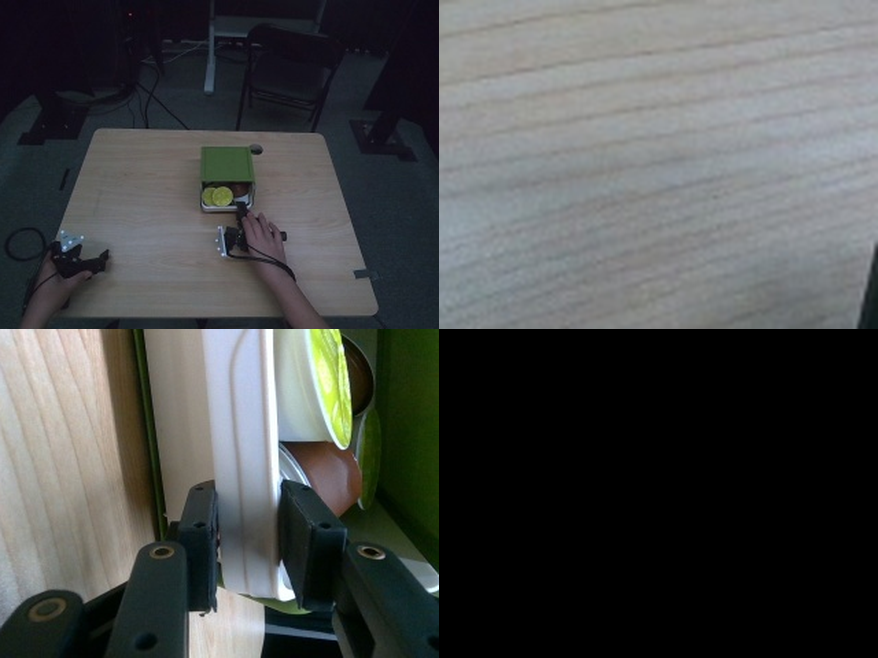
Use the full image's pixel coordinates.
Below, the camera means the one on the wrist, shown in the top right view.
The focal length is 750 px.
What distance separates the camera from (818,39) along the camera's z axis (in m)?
0.140

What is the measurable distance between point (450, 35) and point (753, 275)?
0.062 m

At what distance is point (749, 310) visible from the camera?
0.363 ft

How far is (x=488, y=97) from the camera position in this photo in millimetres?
119

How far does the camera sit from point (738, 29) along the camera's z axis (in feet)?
0.451

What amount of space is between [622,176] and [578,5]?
0.035m

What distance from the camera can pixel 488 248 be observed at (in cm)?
10.6

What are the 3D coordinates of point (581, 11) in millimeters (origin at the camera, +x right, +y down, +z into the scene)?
(-14, -26, 132)

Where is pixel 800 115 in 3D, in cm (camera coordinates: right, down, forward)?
(2.2, -0.8, 13.1)

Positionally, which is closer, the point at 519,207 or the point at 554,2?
the point at 519,207

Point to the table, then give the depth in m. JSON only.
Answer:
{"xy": [519, 26], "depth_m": 0.128}

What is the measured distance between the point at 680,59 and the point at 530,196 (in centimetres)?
3.7

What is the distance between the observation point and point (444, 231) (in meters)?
0.106

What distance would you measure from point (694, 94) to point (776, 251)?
3.0 centimetres

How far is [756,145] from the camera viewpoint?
12.6 cm

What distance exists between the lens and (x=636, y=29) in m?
0.133
